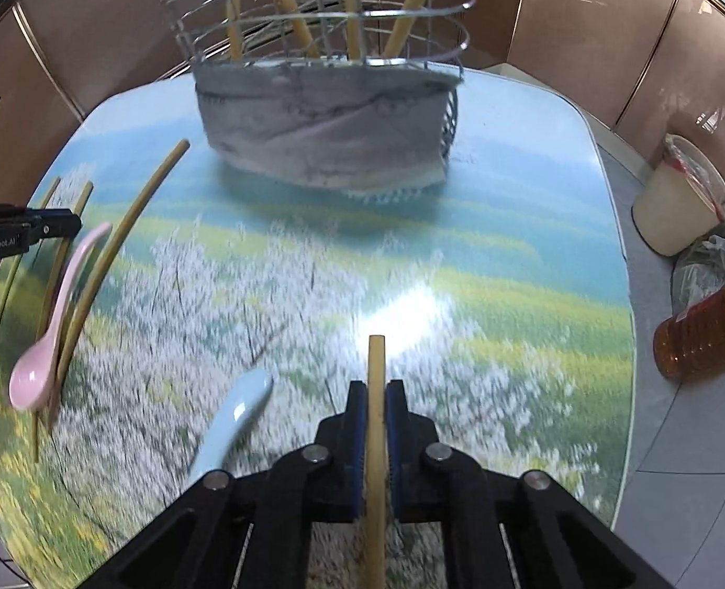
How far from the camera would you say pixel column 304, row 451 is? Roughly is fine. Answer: approx. 8 cm
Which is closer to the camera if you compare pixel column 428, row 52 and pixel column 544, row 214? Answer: pixel column 544, row 214
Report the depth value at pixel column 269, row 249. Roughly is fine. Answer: approx. 16 cm
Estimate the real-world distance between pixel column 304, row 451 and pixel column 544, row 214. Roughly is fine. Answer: approx. 16 cm
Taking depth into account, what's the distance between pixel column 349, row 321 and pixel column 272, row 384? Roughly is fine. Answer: approx. 4 cm
